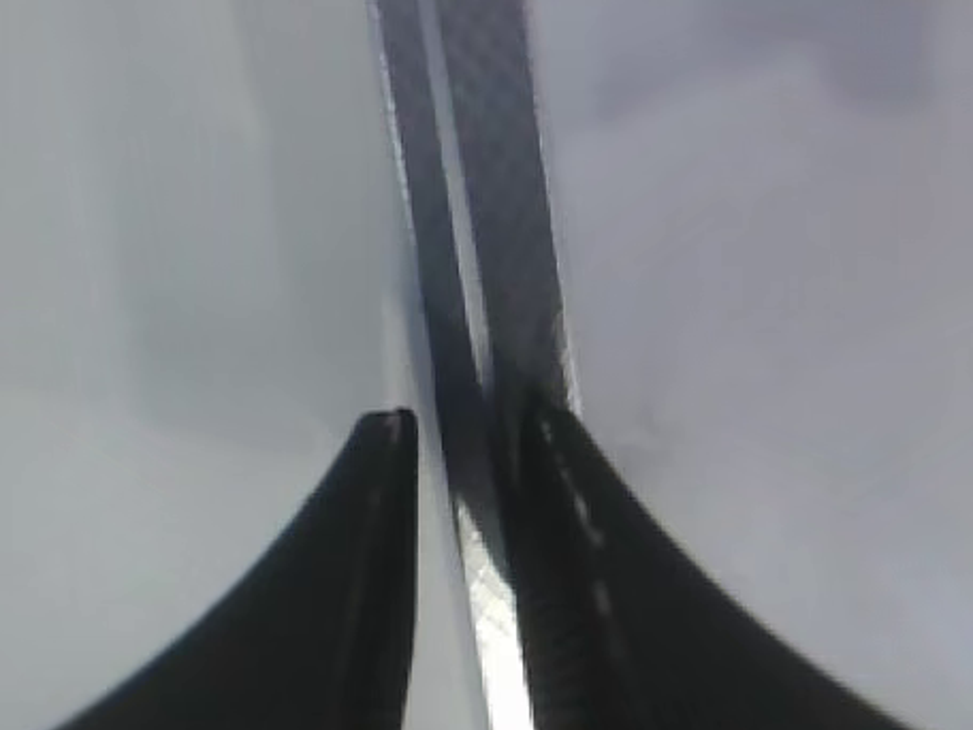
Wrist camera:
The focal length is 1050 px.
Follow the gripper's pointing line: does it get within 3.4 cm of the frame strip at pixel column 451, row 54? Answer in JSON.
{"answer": false}
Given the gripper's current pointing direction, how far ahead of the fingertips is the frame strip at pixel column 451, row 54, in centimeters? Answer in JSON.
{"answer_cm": 1.4}
